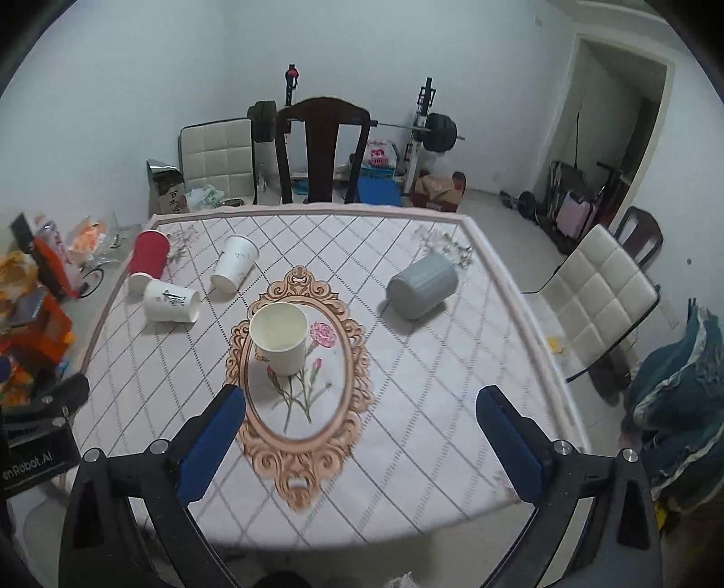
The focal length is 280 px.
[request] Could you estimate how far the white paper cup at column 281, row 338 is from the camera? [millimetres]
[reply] 334 mm
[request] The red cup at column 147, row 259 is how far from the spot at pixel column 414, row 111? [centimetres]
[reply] 224.1 cm
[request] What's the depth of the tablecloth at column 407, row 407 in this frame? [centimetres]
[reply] 36.3 cm
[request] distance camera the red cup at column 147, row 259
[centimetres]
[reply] 40.9 cm
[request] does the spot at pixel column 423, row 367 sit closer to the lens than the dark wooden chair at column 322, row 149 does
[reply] yes
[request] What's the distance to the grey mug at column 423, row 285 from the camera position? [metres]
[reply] 0.416 m
